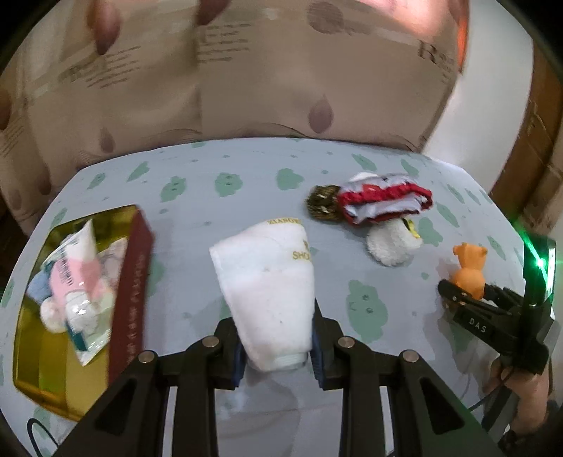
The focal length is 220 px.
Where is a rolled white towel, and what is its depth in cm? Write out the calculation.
Location: (269, 281)
Opposite edges: (229, 309), (314, 284)
Span in pixels = sqrt((314 - 229)^2 + (309 - 284)^2) = 89 px
Actual span: about 4.1 cm
Distance from the camera = focal length * actual span / span in pixels = 220 * 4.1 / 89 = 10.1 cm
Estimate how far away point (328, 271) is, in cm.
22.5
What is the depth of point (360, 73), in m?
0.31
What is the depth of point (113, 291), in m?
0.17
